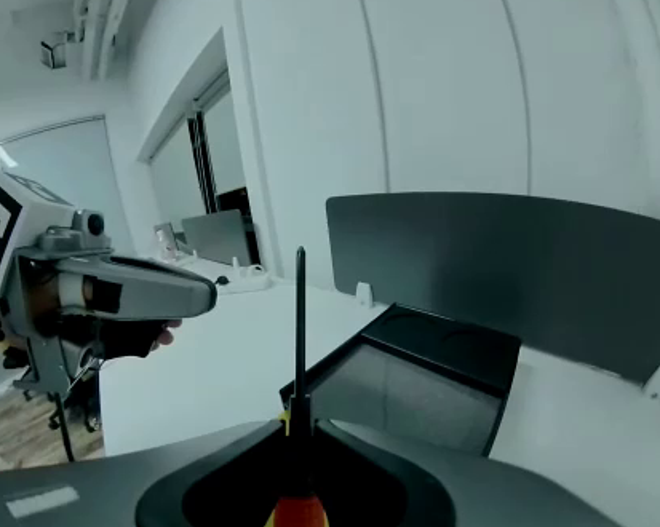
What is the depth value of point (360, 347)?
(a) 0.223 m
(b) 0.322 m
Answer: (b)
Please identify which of point (251, 251) and point (419, 117) is nearest the camera.
(a) point (419, 117)
(b) point (251, 251)
Answer: (a)
need distance point (413, 293) to point (251, 251)
(a) 2.756 m
(b) 5.669 m
(c) 1.340 m
(d) 0.652 m
Answer: (d)
Can you see whether point (413, 293) or point (310, 206) is farther from the camera?
(a) point (310, 206)
(b) point (413, 293)
Answer: (a)
